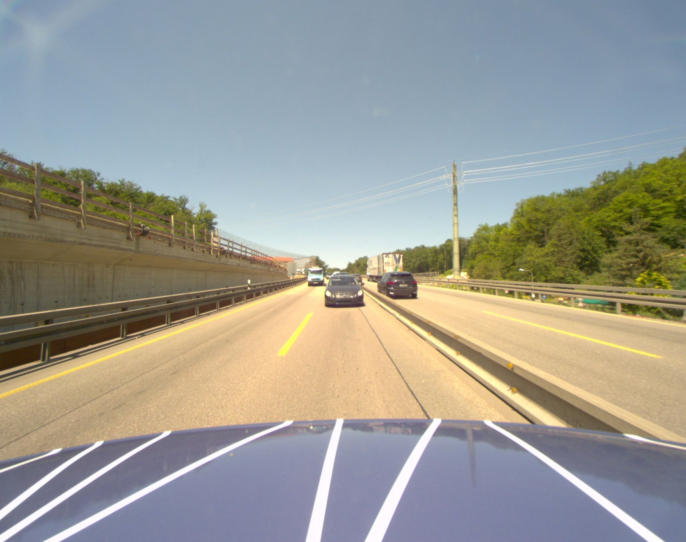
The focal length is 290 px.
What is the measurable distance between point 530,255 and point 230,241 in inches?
2637

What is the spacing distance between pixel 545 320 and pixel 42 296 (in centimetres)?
1731

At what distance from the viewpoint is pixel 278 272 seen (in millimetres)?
53015

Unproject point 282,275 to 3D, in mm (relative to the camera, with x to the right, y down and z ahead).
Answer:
(-14090, 1171, 66234)

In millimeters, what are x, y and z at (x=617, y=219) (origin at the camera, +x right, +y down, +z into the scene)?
(59051, -11026, 62722)

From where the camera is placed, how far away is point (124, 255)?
12.6 meters

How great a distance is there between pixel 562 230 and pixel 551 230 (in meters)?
4.25

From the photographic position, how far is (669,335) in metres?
7.08

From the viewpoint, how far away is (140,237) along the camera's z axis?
13.4 meters

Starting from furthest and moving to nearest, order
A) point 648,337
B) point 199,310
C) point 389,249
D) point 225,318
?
point 389,249
point 199,310
point 225,318
point 648,337

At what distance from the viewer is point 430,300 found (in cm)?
1588

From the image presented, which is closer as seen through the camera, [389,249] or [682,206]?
[389,249]

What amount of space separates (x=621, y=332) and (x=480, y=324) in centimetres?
330

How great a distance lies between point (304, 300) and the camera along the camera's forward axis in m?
17.4

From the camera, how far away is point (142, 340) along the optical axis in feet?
25.8

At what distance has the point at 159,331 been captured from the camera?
9.00 metres

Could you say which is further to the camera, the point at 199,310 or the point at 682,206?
the point at 682,206

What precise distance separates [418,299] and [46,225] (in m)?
14.7

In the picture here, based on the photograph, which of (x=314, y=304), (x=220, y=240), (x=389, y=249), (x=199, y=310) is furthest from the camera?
(x=389, y=249)

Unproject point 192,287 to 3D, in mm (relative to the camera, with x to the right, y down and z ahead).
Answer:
(-10908, 1230, 20713)

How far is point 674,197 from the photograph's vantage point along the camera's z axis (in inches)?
2482

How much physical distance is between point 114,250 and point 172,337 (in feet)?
22.7

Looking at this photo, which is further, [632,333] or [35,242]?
[35,242]
